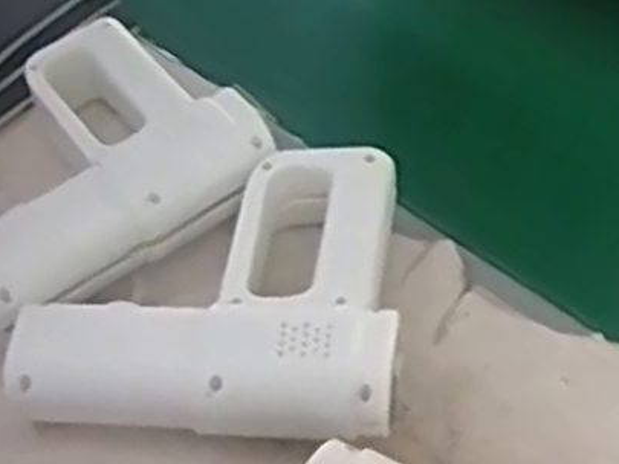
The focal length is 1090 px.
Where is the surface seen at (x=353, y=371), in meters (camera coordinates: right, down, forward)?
(0.023, 0.072, 0.565)

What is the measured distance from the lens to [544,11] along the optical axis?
103.1 cm

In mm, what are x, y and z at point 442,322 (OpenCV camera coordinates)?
(79, 54, 655)

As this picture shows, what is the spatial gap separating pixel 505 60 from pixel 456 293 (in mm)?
459

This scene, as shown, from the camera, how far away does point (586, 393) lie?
0.636 m

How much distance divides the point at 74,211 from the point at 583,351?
0.312 metres

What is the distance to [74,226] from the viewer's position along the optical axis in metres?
0.649

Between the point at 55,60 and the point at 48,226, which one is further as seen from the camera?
the point at 55,60

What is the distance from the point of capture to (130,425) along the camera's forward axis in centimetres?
59.2

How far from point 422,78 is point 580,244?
25.6cm

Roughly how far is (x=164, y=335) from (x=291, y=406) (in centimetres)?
7.8

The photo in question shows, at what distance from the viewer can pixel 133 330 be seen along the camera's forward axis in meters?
0.591

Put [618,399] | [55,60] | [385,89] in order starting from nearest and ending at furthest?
1. [618,399]
2. [55,60]
3. [385,89]

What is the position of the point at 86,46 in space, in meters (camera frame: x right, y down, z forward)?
(-0.159, -0.132, 0.774)

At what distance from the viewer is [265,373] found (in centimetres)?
56.4

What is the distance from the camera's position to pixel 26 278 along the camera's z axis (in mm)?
630

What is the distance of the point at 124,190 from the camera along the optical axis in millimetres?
665

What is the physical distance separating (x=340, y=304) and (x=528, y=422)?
129 mm

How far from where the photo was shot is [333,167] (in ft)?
2.219

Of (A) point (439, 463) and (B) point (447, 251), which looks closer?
(A) point (439, 463)

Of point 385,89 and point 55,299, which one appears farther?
point 385,89

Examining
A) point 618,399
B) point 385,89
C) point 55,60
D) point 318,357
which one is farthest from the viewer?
point 385,89

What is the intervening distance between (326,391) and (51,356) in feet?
0.485
